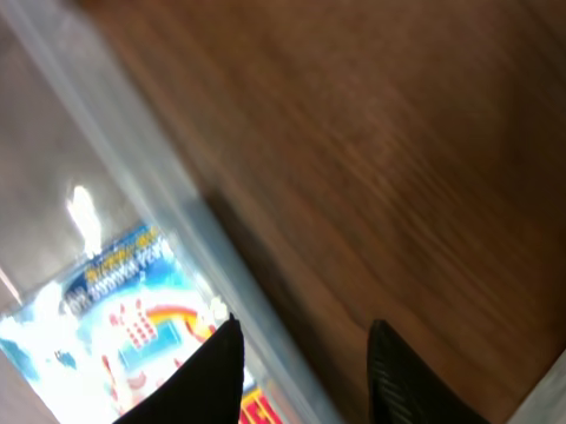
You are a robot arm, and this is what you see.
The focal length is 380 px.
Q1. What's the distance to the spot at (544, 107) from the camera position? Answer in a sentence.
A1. In camera coordinates, the spot at (544, 107) has a depth of 7.9 inches.

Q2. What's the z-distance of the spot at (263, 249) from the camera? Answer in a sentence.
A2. The photo places the spot at (263, 249) at a depth of 8.3 inches.

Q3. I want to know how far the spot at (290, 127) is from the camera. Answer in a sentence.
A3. In this image, the depth of the spot at (290, 127) is roughly 8.0 inches.

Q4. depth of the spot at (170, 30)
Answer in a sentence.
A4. From where the picture was taken, the spot at (170, 30) is about 7.8 inches away.

